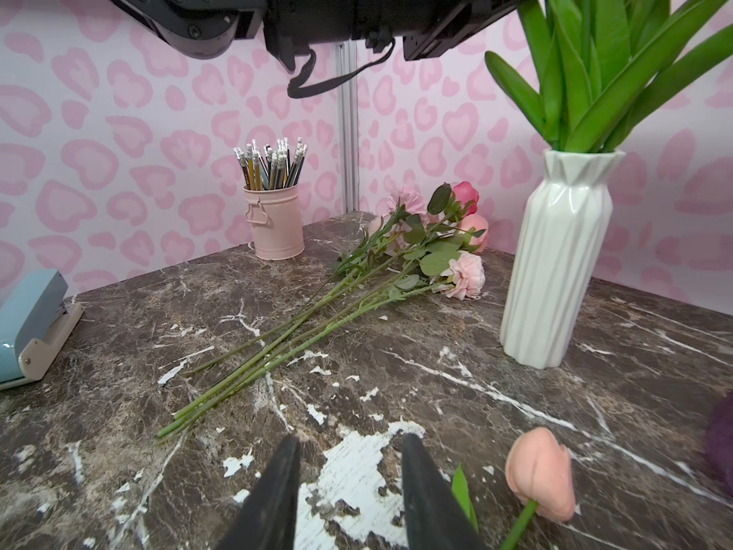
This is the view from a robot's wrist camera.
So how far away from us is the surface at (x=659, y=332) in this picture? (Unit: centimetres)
about 35.7 centimetres

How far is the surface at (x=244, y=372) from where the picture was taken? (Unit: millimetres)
about 301 millimetres

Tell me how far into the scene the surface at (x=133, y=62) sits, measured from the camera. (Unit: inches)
about 18.6 inches

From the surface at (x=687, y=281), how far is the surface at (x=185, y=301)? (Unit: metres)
about 0.679 metres

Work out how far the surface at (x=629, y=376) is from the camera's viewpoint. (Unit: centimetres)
about 30.1 centimetres

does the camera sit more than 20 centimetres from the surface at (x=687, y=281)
yes

